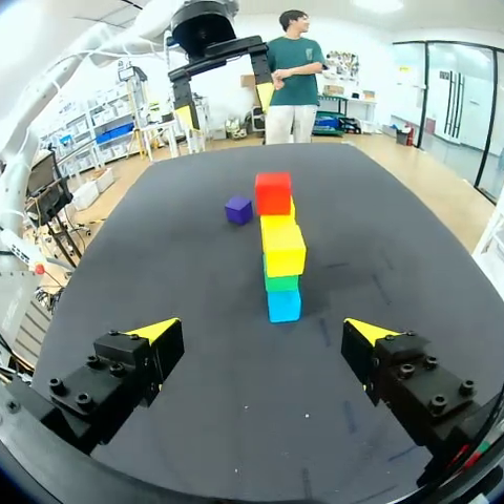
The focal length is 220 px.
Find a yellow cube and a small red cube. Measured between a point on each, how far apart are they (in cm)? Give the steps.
Yellow cube: at (282, 240), depth ≈ 17.3 cm
Small red cube: at (274, 186), depth ≈ 18.2 cm
Offset in the image plane ≈ 4.6 cm
Depth offset = 18.2 − 17.3 = 0.9 cm
Straight-line distance = √(offset in the image plane² + depth offset²) = √(4.6² + 0.9²) = 4.7 cm
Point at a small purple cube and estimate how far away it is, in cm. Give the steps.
Position in the image: (238, 207)
Edge pixels: (238, 196), (238, 224)
Size in pixels = 224 − 196 = 28 px
Actual size ≈ 4.4 cm
Depth = focal length × actual size / size in pixels = 220 × 4.4 / 28 = 34.6 cm
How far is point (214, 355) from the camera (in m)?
0.19
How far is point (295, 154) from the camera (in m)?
0.58
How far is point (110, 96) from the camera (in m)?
2.65
